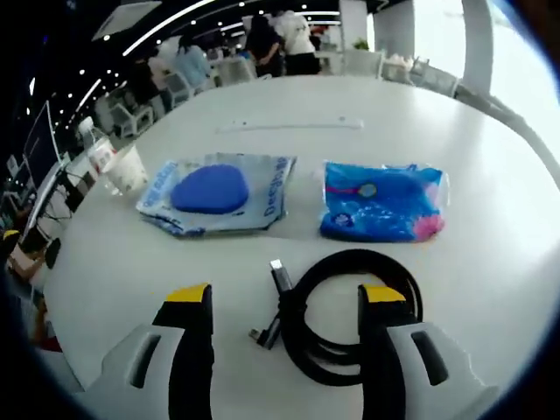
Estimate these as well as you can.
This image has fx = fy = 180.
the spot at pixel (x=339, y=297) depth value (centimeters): 12
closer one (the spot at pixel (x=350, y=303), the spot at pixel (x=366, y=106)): spot at pixel (x=350, y=303)
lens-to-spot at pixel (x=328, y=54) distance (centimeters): 194
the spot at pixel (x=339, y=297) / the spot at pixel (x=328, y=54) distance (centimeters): 295
